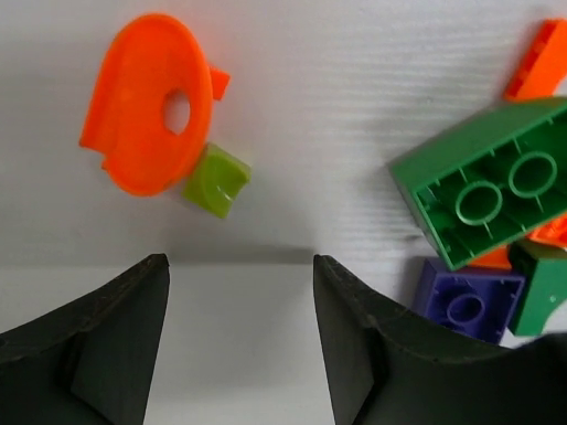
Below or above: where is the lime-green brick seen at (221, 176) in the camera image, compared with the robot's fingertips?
above

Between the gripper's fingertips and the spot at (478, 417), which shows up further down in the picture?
the spot at (478, 417)

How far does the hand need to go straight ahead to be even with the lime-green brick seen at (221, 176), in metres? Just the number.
0.012

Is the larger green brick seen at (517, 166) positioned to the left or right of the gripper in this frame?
right

